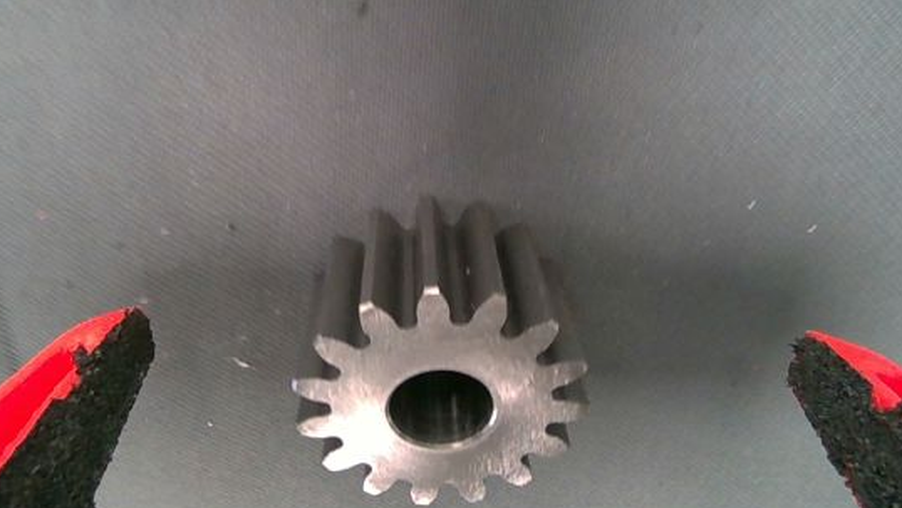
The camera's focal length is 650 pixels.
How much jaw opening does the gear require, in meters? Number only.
0.038
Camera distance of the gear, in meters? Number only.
0.097
